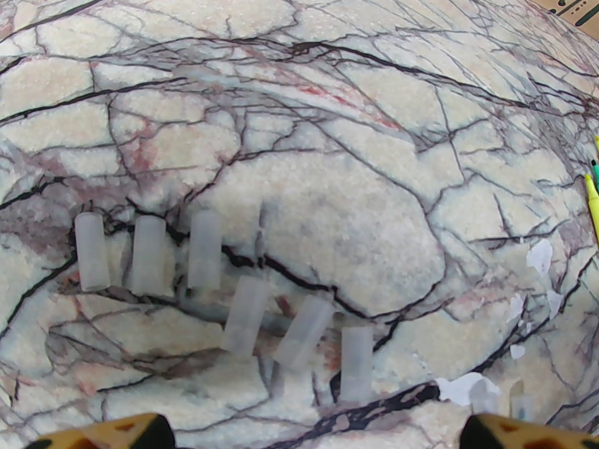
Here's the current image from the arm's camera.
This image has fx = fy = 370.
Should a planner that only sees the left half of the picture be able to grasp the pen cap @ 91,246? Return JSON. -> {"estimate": "yes"}
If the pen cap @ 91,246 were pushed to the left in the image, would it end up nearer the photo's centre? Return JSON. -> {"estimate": "no"}
